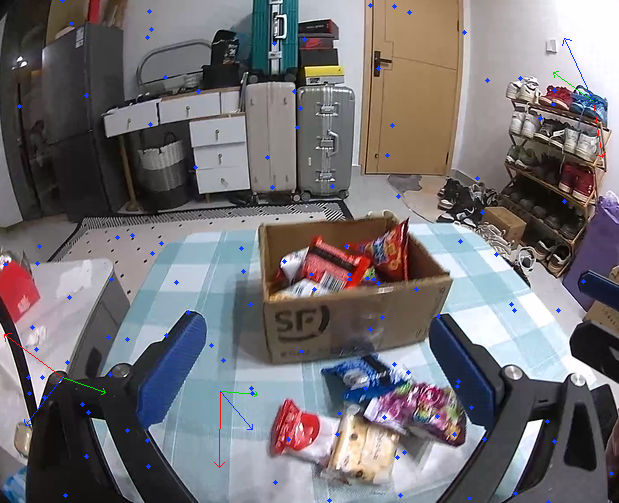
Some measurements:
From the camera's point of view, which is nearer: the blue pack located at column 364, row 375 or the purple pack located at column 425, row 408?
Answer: The purple pack is nearer the lens.
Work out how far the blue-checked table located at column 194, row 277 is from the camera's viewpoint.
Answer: Depth: 46.7 cm.
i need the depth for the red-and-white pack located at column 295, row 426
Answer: Approximately 23.0 cm.
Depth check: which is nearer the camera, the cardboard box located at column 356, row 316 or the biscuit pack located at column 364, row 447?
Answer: That would be the biscuit pack.
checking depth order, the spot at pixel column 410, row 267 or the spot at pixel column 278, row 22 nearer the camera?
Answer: That would be the spot at pixel column 410, row 267.
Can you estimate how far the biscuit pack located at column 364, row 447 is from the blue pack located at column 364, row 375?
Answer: Best guess: 8.4 cm.
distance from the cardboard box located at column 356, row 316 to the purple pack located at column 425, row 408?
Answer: About 12.9 cm apart.
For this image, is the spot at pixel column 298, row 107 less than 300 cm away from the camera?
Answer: yep
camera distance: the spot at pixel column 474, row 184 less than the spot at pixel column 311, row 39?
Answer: nope
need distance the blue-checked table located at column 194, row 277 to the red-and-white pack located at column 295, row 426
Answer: About 33.3 cm apart.
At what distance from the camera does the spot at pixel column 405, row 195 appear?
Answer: About 218.4 cm.
